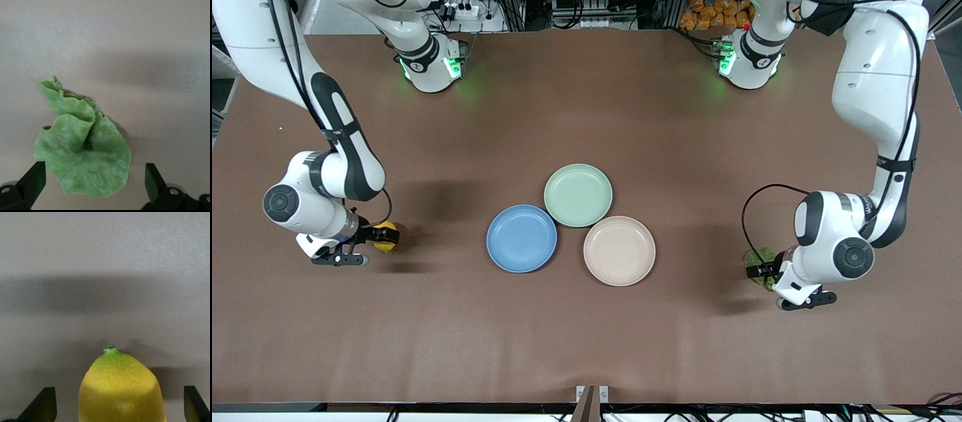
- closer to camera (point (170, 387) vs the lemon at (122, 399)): lemon at (122, 399)
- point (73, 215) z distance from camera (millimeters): 165
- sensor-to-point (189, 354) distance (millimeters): 175
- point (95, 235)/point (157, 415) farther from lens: point (95, 235)
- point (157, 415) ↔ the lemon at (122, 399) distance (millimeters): 28
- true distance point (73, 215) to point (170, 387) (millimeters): 159
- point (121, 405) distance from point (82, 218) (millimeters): 134
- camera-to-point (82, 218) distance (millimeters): 164
